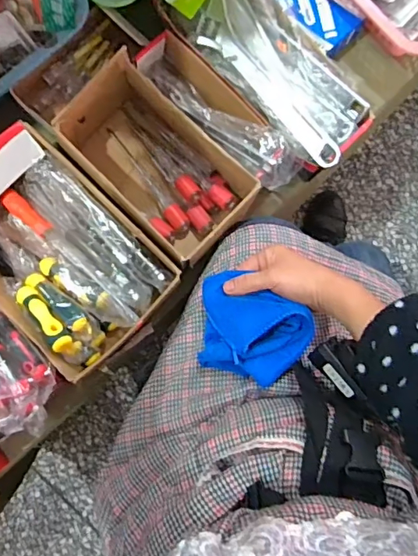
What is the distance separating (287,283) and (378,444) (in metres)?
0.176

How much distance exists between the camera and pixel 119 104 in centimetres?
66.0

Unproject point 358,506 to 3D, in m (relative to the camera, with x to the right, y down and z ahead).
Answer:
(0.112, 0.172, 0.361)

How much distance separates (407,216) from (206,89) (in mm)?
667

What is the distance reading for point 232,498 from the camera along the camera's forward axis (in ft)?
1.365

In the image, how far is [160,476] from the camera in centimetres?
47.8

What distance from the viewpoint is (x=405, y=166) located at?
1.127 meters

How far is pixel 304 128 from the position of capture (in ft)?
1.973

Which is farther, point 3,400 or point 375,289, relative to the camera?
point 375,289

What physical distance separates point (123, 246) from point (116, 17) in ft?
0.945

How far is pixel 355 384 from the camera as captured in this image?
0.463 m

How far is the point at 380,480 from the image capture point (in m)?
0.425

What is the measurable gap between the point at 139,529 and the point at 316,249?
1.193ft

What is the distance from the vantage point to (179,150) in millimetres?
651

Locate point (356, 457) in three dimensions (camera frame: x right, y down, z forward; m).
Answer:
(0.131, 0.159, 0.427)

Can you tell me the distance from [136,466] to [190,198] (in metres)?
0.331

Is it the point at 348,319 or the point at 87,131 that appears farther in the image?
the point at 87,131

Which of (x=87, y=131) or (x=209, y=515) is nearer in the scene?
(x=209, y=515)

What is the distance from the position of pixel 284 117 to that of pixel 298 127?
0.022 meters

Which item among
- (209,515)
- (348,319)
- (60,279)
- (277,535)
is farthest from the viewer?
(60,279)

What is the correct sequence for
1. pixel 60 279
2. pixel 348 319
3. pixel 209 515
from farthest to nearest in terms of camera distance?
pixel 60 279 → pixel 348 319 → pixel 209 515

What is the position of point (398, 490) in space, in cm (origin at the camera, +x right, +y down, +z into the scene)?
(16.7, 18.7, 42.4)

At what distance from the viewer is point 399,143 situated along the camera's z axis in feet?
3.695
